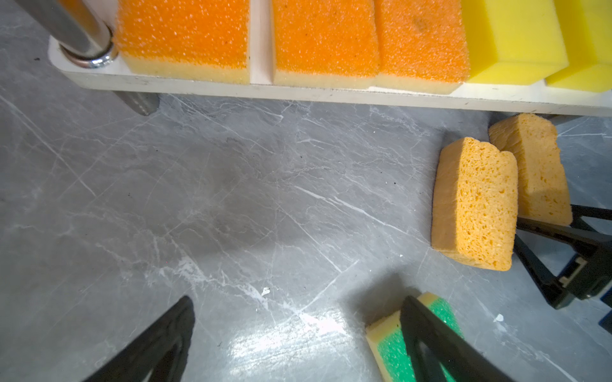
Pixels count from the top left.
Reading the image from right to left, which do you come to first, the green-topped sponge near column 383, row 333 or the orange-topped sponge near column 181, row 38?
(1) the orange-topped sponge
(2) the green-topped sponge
(2)
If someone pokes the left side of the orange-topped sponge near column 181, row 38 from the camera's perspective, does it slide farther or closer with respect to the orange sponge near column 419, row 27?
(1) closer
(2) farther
(1)
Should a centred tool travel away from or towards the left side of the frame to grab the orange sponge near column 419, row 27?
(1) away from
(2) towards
(1)
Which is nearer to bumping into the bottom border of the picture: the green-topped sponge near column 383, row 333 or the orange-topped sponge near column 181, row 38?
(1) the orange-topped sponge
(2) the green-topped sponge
(2)
